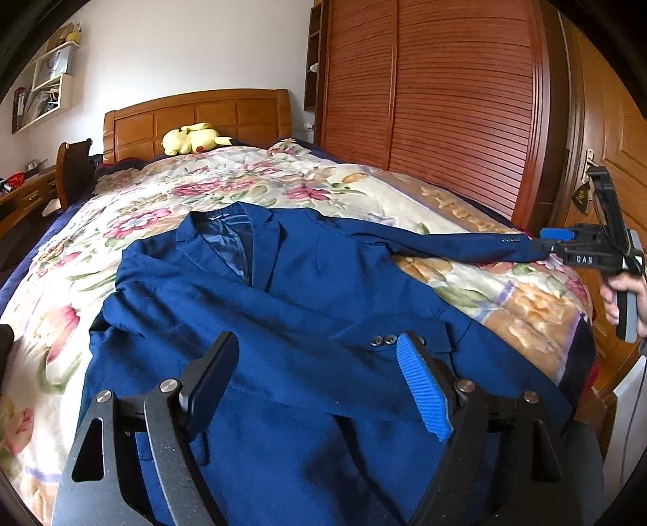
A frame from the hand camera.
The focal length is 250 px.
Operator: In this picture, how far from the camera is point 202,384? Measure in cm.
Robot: Point 202,384 sits about 7.1 cm away.
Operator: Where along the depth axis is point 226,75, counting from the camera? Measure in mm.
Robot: Somewhere near 1241 mm.
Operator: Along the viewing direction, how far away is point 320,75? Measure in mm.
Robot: I'd say 1201 mm.
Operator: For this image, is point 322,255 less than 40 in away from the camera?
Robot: Yes
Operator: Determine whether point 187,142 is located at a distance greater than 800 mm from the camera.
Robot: Yes
